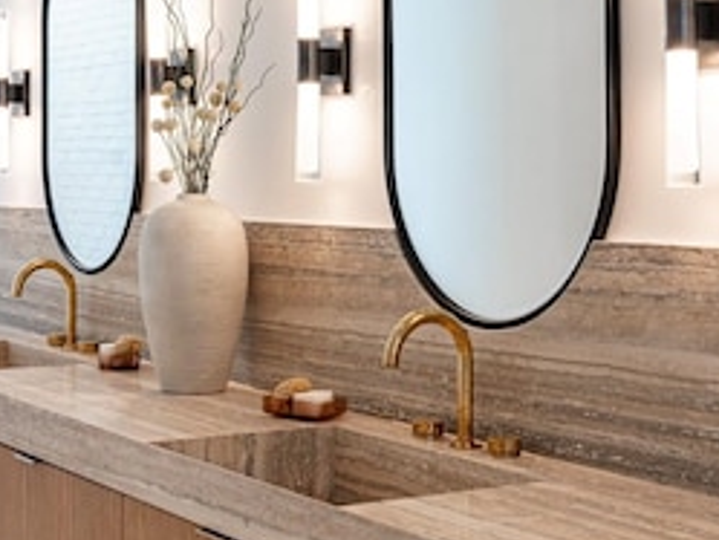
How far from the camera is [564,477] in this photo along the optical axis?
245 cm

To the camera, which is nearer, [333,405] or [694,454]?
[694,454]

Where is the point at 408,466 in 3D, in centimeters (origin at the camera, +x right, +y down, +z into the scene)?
(9, 35, 273)

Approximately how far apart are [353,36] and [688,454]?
1168 mm

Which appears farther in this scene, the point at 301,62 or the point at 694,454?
the point at 301,62

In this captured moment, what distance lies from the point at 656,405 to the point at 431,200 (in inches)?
26.4

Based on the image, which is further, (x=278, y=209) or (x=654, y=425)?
(x=278, y=209)

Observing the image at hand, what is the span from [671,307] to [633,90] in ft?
1.19

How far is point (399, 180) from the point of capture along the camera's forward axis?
9.67 feet

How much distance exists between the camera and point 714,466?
2317 mm

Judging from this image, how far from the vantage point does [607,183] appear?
8.23 ft

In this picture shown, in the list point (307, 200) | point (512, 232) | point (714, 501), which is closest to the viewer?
point (714, 501)

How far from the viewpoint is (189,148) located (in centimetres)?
342

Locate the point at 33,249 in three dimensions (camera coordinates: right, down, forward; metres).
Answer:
(-0.96, -0.06, 4.36)

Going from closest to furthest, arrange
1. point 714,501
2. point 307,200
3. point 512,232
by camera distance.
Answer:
point 714,501 < point 512,232 < point 307,200

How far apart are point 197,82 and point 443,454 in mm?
1334

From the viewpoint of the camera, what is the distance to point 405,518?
6.88 ft

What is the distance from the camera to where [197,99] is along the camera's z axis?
11.8ft

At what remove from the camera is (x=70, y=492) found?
2924 millimetres

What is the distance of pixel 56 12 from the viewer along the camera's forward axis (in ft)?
14.0

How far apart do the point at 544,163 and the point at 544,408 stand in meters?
0.42

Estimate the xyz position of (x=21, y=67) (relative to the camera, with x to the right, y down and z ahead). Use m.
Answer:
(-1.02, -0.61, 4.45)

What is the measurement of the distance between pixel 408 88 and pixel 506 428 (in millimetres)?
693
